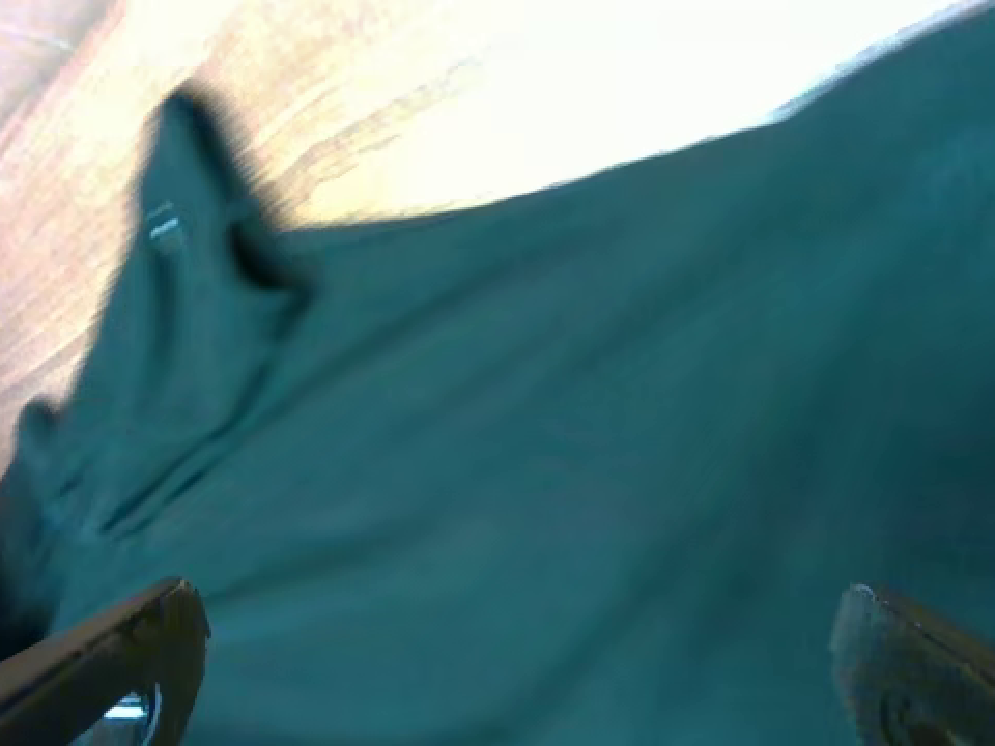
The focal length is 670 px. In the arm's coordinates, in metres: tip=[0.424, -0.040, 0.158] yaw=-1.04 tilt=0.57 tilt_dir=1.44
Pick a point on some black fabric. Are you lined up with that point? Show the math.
Black fabric: at (521, 442)
Where the gripper would land: (727, 431)
Gap right in the picture: about -0.084 m
Gap up in the picture: about -0.012 m
Picture right, in the arm's axes = (cos(yaw), sin(yaw)) = (cos(-1.04), sin(-1.04)) = (0.506, -0.862)
Picture up, in the arm's axes = (-sin(yaw), cos(yaw)) = (0.862, 0.506)
Move = gap right * picture right + gap up * picture up = -0.084 * (0.506, -0.862) + (-0.012) * (0.862, 0.506) = (-0.053, 0.066) m
Target = tip + move = (0.424, -0.040) + (-0.053, 0.066) = (0.371, 0.026) m
Distance to move = sqrt((-0.053)^2 + 0.066^2) = 0.085 m
Lined up (within 0.02 m)? 0.085 >= 0.02, so no
